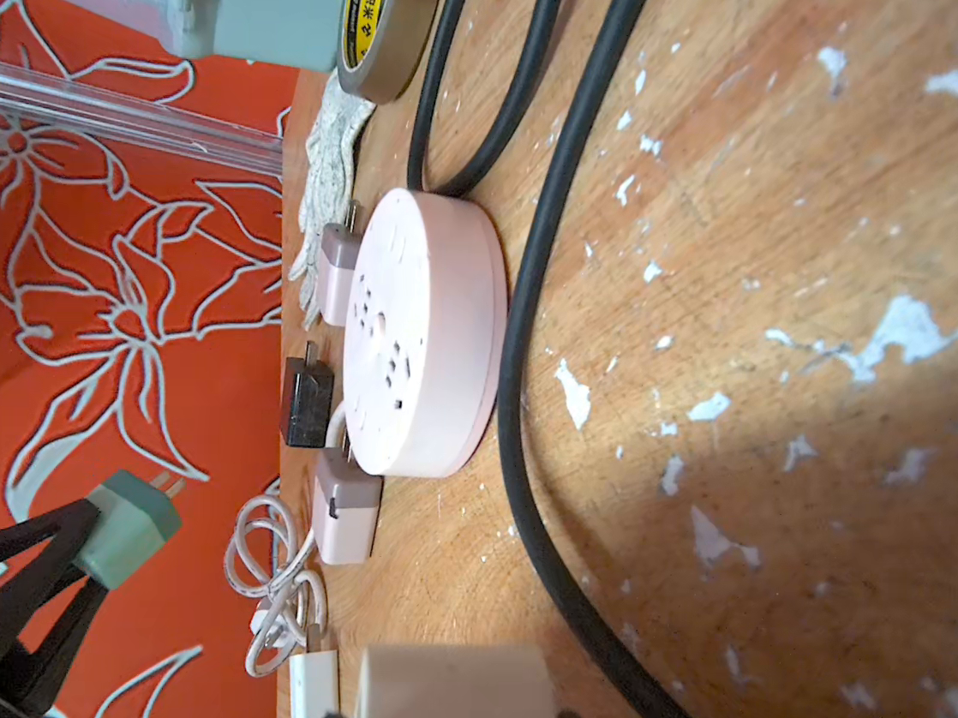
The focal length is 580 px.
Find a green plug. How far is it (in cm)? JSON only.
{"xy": [132, 529], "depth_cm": 29.3}
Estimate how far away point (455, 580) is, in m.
0.21
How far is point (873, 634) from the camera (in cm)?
8.6
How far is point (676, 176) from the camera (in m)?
0.13
